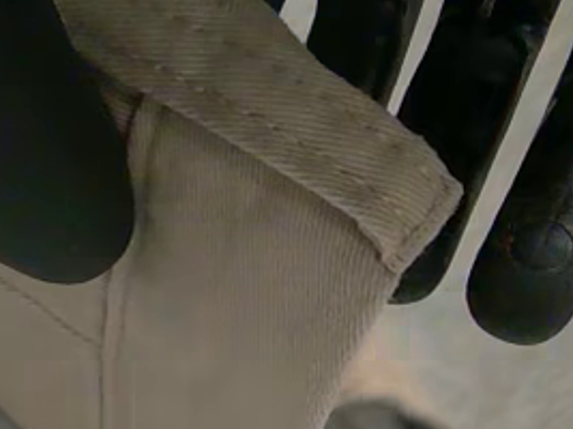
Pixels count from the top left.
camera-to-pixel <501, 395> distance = 21.7 in
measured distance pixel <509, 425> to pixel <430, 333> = 3.5 in
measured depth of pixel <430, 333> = 23.5 in
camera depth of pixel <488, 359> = 22.3 in
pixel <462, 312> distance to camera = 23.3 in
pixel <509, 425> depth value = 21.2 in
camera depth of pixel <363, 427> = 13.8 in
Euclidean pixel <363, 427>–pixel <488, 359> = 9.4 in
